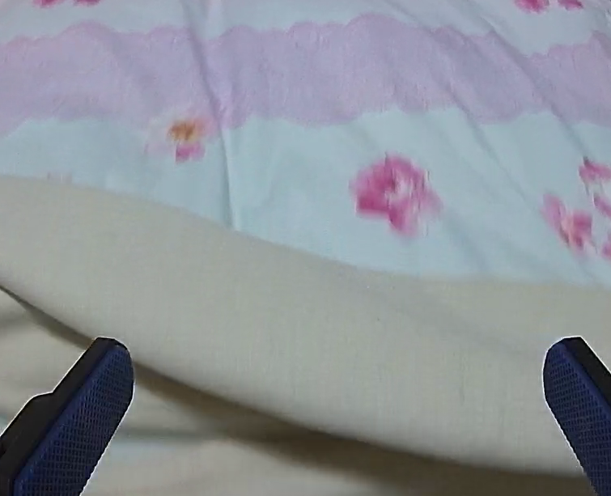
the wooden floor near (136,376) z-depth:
Not in frame.
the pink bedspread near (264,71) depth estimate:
408 mm.
